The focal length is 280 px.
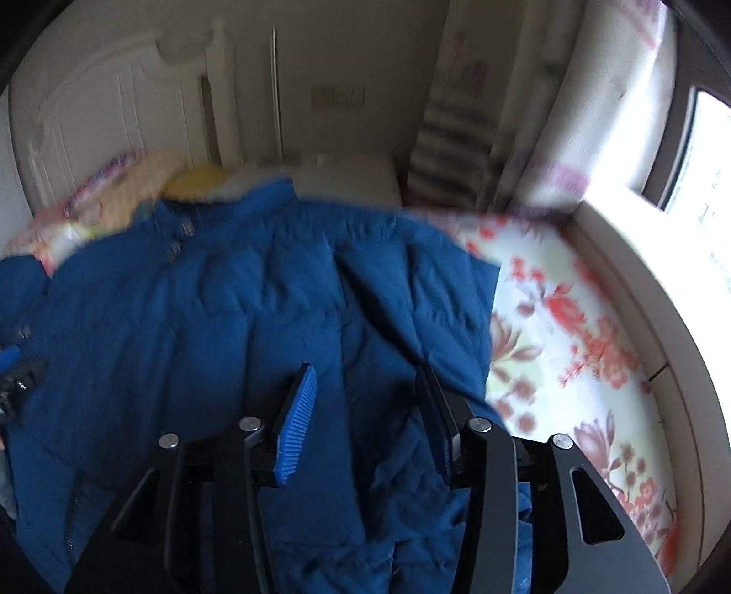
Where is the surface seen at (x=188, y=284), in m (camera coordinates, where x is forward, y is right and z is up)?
(0.166, -0.122, 0.012)

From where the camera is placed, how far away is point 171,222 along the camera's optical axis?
25.1cm

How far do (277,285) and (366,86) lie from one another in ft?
2.843

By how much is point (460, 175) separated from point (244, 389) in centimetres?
63.8

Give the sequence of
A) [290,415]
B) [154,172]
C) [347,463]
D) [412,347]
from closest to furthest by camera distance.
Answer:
[290,415]
[347,463]
[412,347]
[154,172]

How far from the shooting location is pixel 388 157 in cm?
85.4

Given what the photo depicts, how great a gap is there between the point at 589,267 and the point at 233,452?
1.214 ft

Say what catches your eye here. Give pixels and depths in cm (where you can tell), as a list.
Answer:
- jacket [205, 320]: 14.9 cm
- window ledge [662, 297]

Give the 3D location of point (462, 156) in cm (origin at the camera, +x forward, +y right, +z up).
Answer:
(56.3, 22.0, 33.6)

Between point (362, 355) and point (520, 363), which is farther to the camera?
point (520, 363)

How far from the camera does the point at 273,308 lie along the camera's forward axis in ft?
0.520

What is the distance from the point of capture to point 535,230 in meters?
0.289

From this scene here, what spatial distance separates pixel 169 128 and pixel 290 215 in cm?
96.2

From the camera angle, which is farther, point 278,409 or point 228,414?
point 228,414

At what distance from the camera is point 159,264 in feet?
0.687

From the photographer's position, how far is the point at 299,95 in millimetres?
714

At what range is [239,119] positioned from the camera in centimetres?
74.2

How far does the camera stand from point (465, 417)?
0.263 ft
